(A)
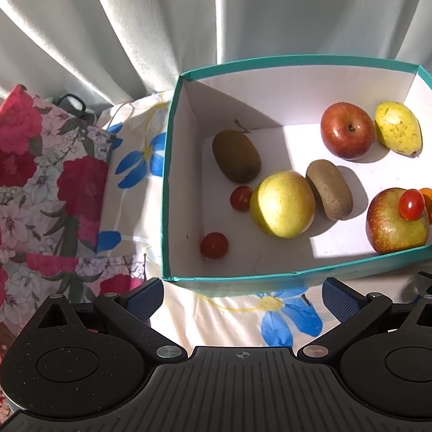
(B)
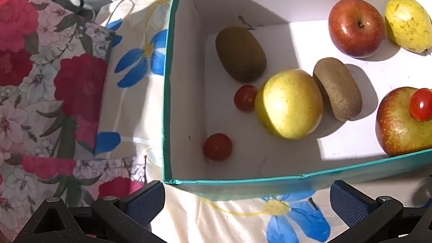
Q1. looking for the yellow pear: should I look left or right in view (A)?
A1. Right.

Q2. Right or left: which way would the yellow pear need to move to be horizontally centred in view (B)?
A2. Left.

